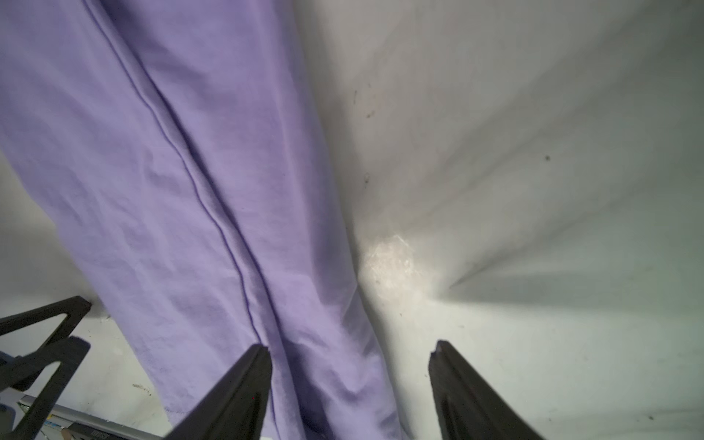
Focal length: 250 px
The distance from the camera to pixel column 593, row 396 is 10.6 cm.
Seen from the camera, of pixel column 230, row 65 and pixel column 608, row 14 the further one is pixel column 230, row 65.
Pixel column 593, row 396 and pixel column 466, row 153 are 11.4 cm apart.
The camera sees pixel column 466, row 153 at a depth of 9.1 cm.
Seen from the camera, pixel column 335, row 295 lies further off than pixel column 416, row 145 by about 2.3 cm.
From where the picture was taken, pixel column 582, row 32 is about 7.1 cm away.
